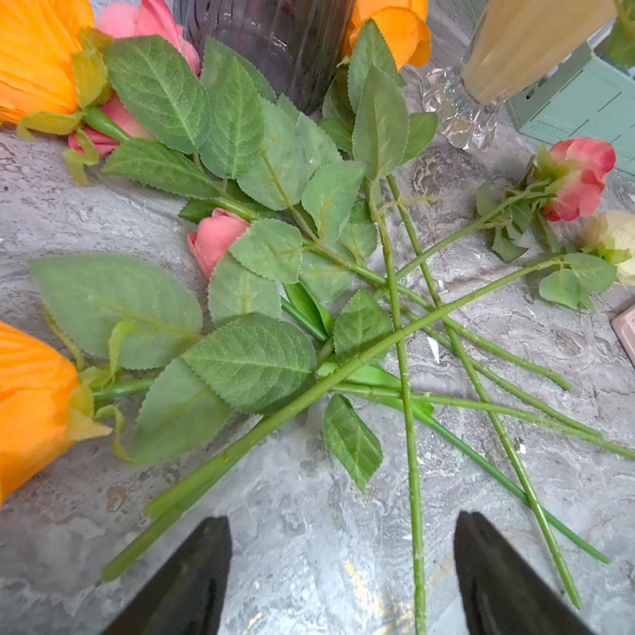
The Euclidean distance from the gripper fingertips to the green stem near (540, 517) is 0.190 m.
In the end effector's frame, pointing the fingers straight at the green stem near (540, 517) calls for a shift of 0.124 m right and 0.114 m down.
